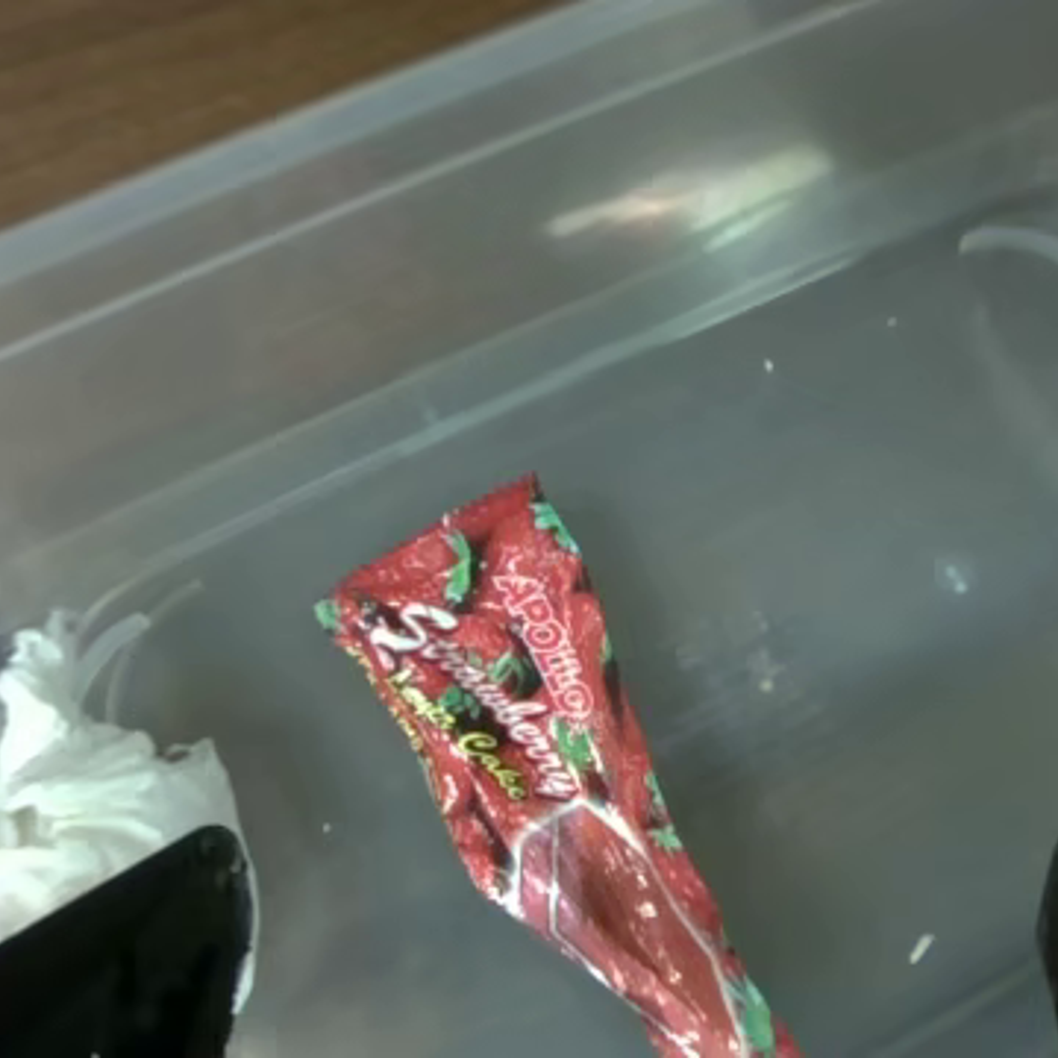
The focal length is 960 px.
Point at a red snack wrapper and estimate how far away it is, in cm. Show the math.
Location: (551, 780)
Edge pixels: (471, 874), (651, 768)
Span in the image = sqrt((651 - 471)^2 + (874 - 768)^2) = 209 px
Actual span ≈ 4.2 cm
Distance from the camera = focal length * actual span / span in the image = 960 * 4.2 / 209 = 19.3 cm
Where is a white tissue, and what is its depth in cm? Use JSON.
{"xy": [66, 794], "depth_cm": 17.8}
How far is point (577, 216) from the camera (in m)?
0.180
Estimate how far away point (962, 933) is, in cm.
20.6
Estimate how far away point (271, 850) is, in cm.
20.6
